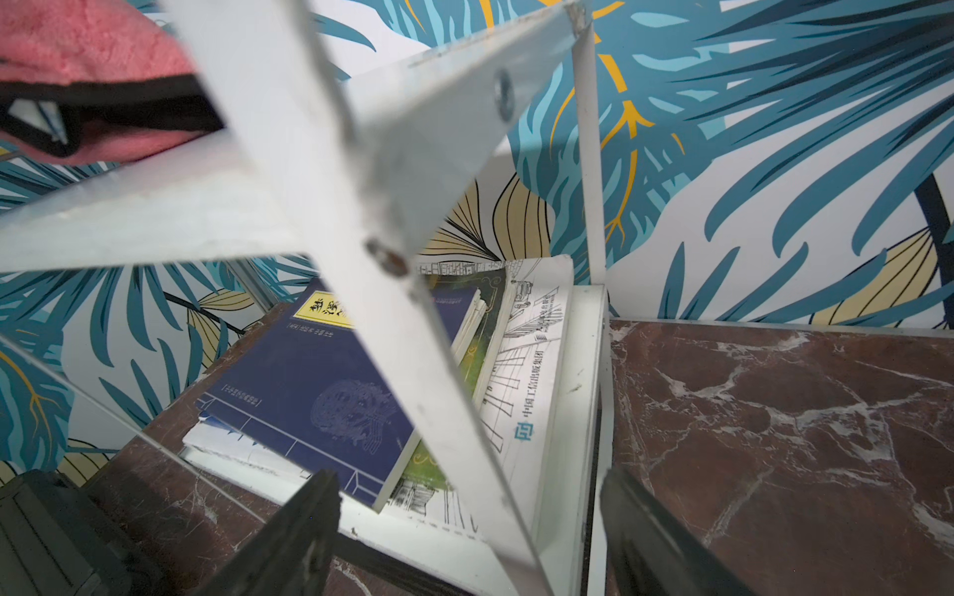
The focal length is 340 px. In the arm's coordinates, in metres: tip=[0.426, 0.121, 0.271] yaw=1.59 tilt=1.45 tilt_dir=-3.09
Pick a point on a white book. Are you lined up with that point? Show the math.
White book: pixel (537, 361)
Going straight down, the gripper lands: below the image
Error right in the image ≈ 0.026 m
Error up in the image ≈ 0.100 m
Image right, in the arm's axes = (cos(yaw), sin(yaw)) = (cos(1.59), sin(1.59)) = (-0.019, 1.000)
Image up, in the arm's axes = (-sin(yaw), cos(yaw)) = (-1.000, -0.019)
Move = error right * image right + error up * image up = 0.026 * (-0.019, 1.000) + 0.100 * (-1.000, -0.019) = (-0.100, 0.024) m
Target = tip + move = (0.426, 0.121) + (-0.100, 0.024) = (0.326, 0.145) m
Length of the move = sqrt((-0.100)^2 + 0.024^2) = 0.103 m
Lined up (within 0.02 m)? 0.103 >= 0.02, so no
